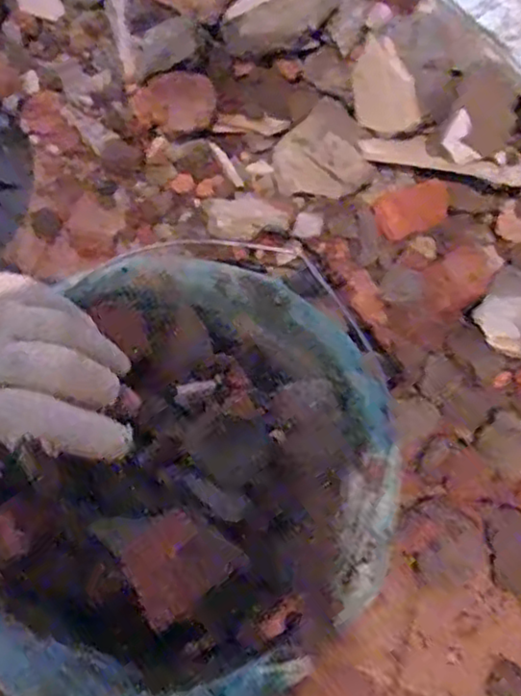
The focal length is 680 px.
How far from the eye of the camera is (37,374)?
0.33 m

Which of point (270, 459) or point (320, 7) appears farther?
point (320, 7)

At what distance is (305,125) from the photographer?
2.068 feet

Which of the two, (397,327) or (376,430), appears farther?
(397,327)

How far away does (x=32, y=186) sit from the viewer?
2.143 ft

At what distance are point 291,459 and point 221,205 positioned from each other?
0.29m

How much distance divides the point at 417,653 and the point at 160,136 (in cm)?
49.1

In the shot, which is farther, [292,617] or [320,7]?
[320,7]

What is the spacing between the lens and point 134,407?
357mm

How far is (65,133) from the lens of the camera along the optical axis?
0.67m

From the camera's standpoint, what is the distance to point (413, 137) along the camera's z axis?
23.08 inches

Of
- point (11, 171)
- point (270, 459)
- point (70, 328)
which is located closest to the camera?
point (70, 328)

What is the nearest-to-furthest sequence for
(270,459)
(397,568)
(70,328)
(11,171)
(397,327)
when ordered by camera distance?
(70,328) → (270,459) → (397,568) → (397,327) → (11,171)

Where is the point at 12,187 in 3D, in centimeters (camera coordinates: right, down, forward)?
(-23.6, -15.3, 65.0)

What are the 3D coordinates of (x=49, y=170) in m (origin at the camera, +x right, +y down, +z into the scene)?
(-0.203, -0.171, 0.657)

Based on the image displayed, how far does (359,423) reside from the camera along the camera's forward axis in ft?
1.34

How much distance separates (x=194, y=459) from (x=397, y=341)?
247mm

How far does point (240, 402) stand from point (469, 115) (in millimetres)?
307

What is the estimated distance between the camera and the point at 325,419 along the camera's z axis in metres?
0.41

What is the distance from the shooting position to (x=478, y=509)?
1.757 feet

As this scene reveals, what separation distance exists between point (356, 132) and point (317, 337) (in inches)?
10.67

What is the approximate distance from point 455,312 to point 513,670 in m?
0.27

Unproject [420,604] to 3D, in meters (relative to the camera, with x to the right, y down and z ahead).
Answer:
(0.120, 0.193, 0.512)
